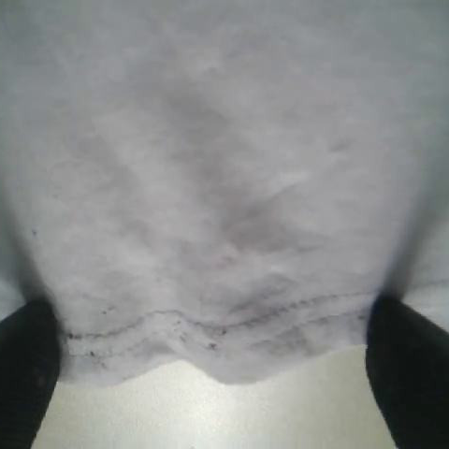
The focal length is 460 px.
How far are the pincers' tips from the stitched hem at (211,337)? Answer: About 0.2 centimetres
